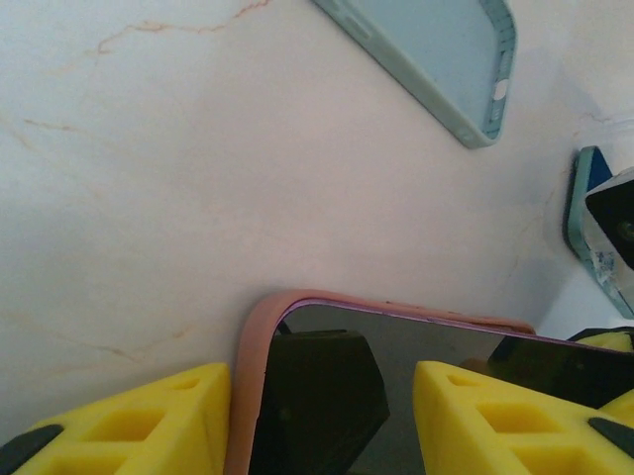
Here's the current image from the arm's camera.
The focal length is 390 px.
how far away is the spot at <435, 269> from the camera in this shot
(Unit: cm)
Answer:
The camera is 15.2 centimetres from the spot at <435, 269>.
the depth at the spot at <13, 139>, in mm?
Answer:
73 millimetres.
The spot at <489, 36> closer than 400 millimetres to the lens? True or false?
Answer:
True
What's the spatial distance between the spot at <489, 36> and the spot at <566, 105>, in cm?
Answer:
Straight line: 9.8 centimetres.
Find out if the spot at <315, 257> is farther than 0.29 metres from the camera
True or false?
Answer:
False
